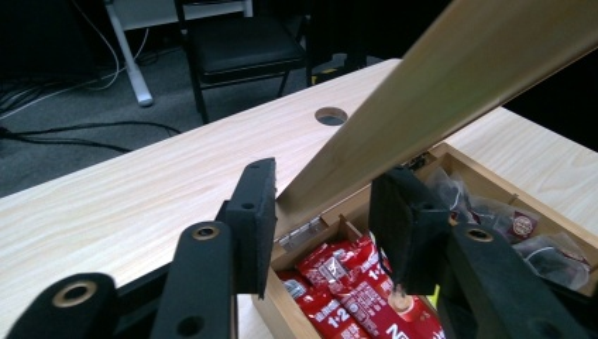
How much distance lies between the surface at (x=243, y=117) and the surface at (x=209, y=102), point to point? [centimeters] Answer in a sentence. The surface at (x=243, y=117) and the surface at (x=209, y=102) sit about 126.0 cm from each other.
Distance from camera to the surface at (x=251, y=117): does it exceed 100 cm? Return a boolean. False
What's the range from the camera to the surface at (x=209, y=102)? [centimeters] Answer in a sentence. From the viewpoint of this photo, the surface at (x=209, y=102) is 162.2 cm away.
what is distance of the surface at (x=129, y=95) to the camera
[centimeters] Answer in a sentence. In camera coordinates, the surface at (x=129, y=95) has a depth of 164.8 cm.
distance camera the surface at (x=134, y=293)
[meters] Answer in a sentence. The depth of the surface at (x=134, y=293) is 0.061 m.
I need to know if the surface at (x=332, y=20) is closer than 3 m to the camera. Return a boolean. True
